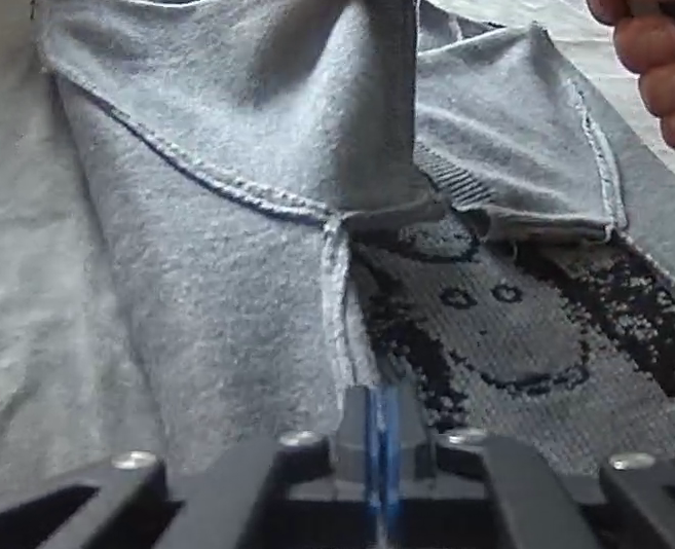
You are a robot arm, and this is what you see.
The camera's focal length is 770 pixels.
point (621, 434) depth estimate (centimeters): 23.9
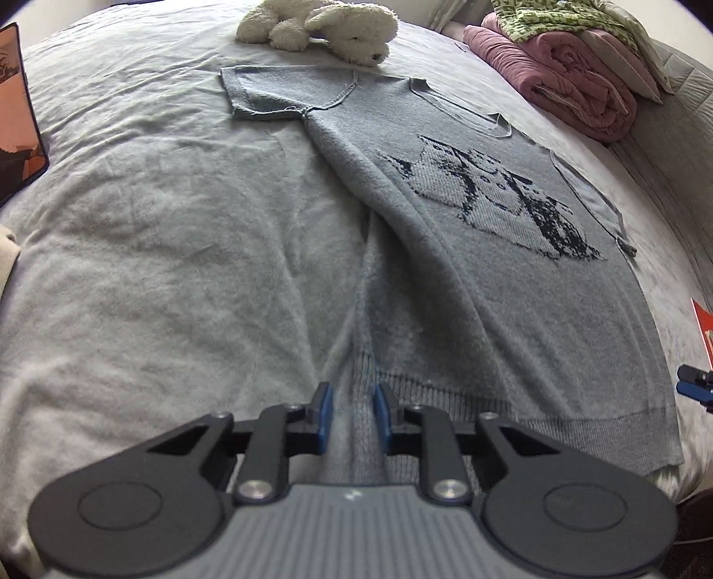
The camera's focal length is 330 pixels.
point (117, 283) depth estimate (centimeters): 15.2
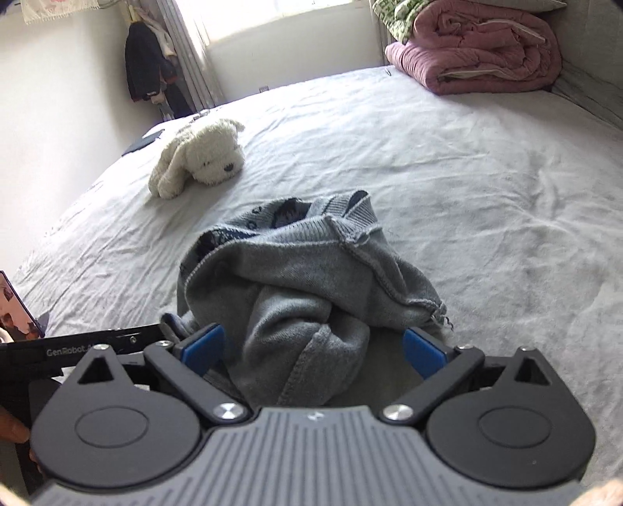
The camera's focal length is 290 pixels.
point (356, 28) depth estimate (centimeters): 173.3
